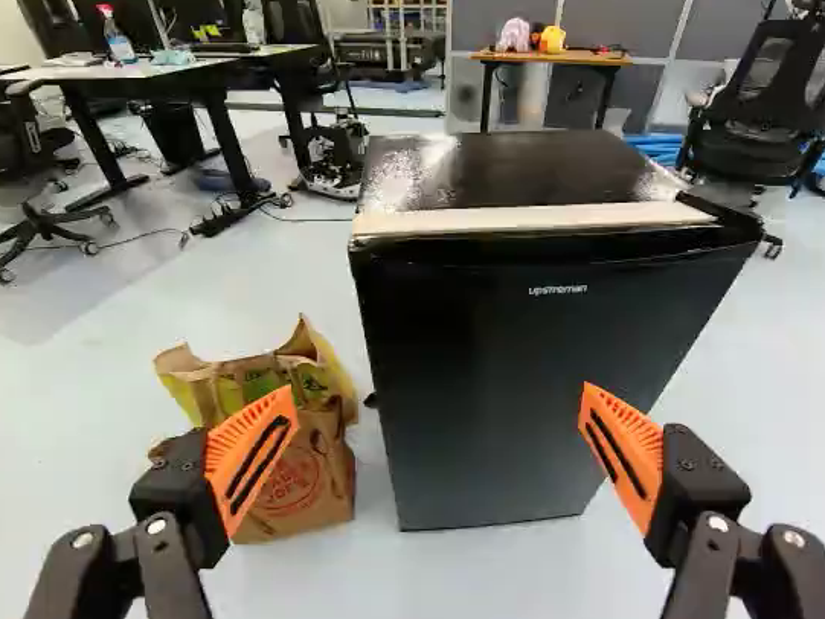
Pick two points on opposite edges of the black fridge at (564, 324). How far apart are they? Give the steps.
Real size ≈ 43.7 cm
Opposite edges: (365, 336), (710, 317)
Size in the image = √((710 - 365)² + (336 - 317)²) = 346 px
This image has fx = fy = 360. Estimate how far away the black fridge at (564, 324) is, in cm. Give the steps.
Depth = focal length · real size / size in the image = 360 · 43.7 / 346 = 45.5 cm
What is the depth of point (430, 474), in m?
0.673
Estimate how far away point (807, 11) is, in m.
1.185
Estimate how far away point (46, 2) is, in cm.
273.8
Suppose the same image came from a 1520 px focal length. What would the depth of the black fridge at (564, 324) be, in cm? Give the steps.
Depth = focal length · real size / size in the image = 1520 · 43.7 / 346 = 192.0 cm
